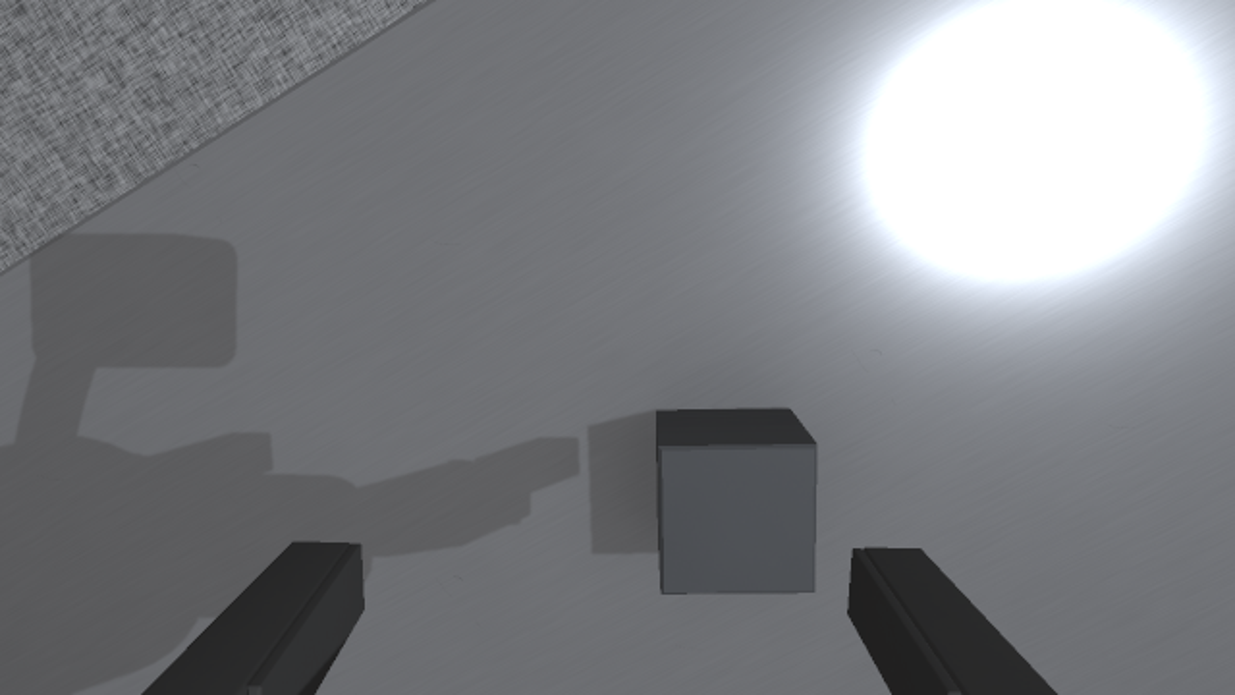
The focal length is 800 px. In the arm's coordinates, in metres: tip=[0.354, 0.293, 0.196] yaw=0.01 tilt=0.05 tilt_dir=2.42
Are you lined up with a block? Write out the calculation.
Block: pixel (736, 500)
Going straight down, the gripper lands at: (624, 401)
Error right in the picture ~ 0.031 m
Error up in the picture ~ -0.016 m
Picture right, in the arm's axes = (cos(yaw), sin(yaw)) = (cos(0.01), sin(0.01)) = (1.000, 0.010)
Picture up, in the arm's axes = (-sin(yaw), cos(yaw)) = (-0.010, 1.000)
Move = error right * picture right + error up * picture up = 0.031 * (1.000, 0.010) + (-0.016) * (-0.010, 1.000) = (0.031, -0.016) m
Target = tip + move = (0.354, 0.293) + (0.031, -0.016) = (0.385, 0.277) m
Distance to move = sqrt(0.031**2 + (-0.016)**2) = 0.035 m
Lined up (within 0.02 m)? 0.035 >= 0.02, so no
